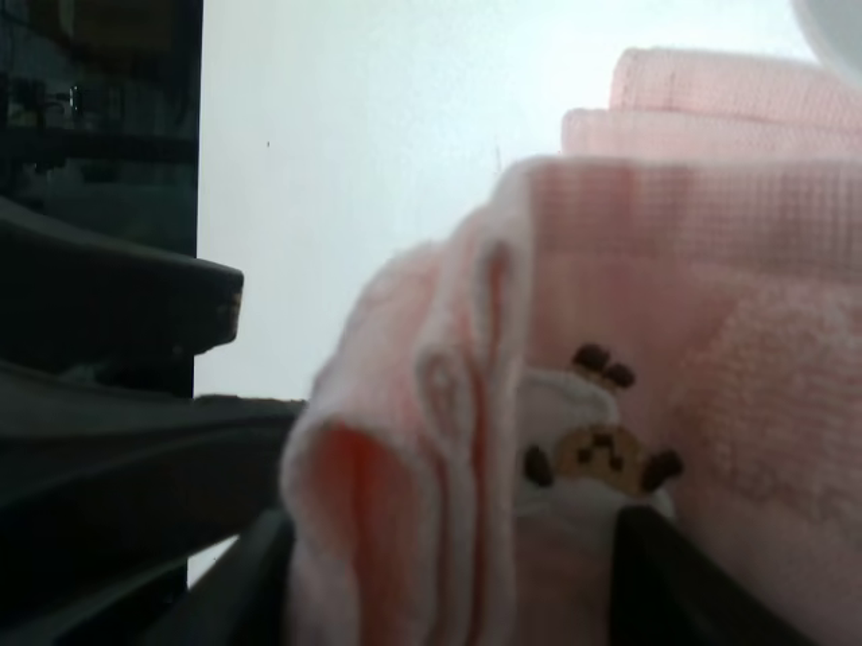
> Give the sideways, vertical and forward/back distances from the fingertips to the pink towel near <446, 405>.
Left by 0.1 in, up by 1.0 in and back by 0.4 in
